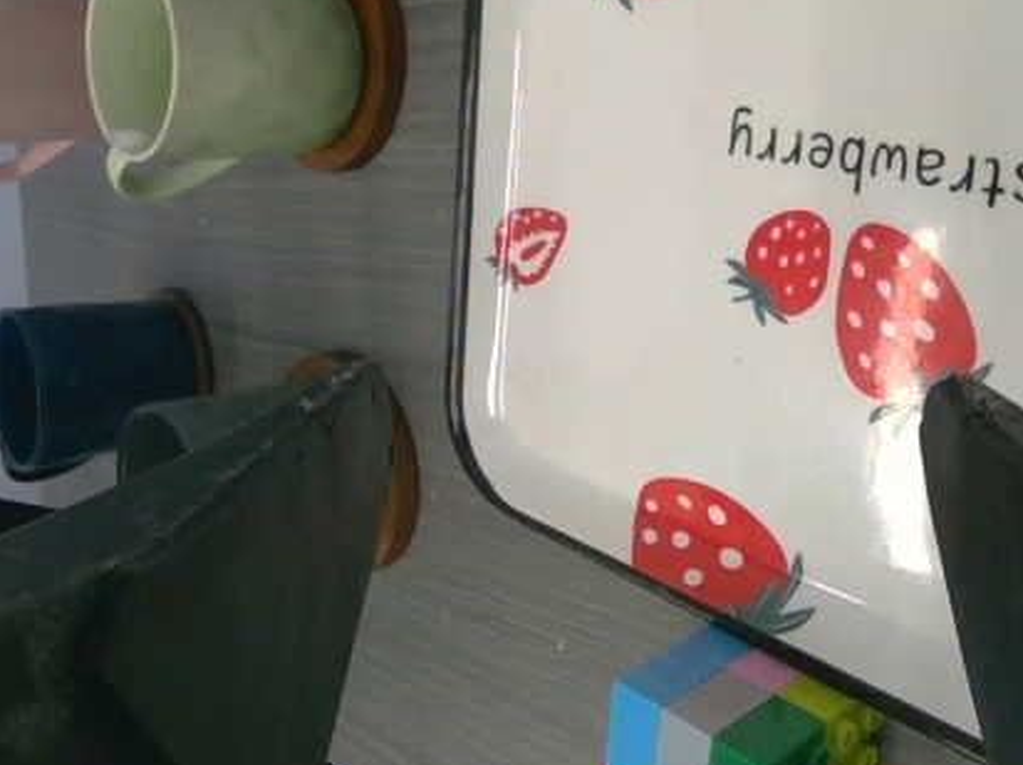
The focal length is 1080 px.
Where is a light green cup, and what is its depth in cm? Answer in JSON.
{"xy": [219, 35], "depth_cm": 42.0}
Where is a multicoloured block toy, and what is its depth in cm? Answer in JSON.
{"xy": [744, 753], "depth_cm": 30.0}
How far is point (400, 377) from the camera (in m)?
0.497
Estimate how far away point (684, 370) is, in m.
0.379
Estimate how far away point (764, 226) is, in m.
0.352
